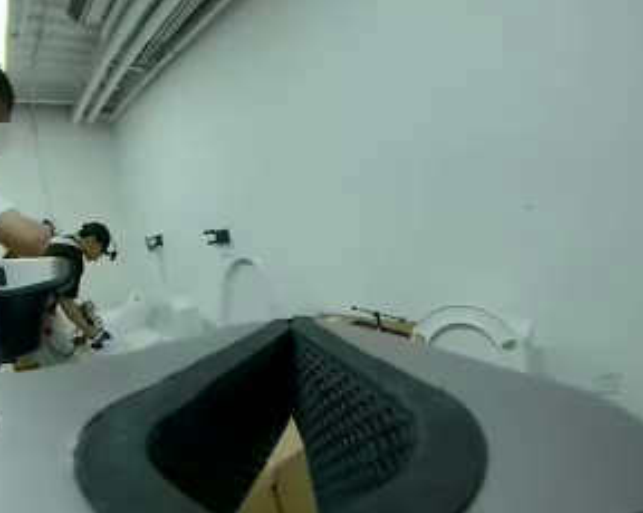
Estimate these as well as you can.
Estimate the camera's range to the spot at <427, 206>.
123.8 cm
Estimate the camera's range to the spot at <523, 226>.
103.7 cm
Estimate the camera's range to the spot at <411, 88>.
113.4 cm
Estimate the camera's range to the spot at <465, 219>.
116.1 cm
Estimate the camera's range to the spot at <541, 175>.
95.4 cm
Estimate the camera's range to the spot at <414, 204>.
127.2 cm
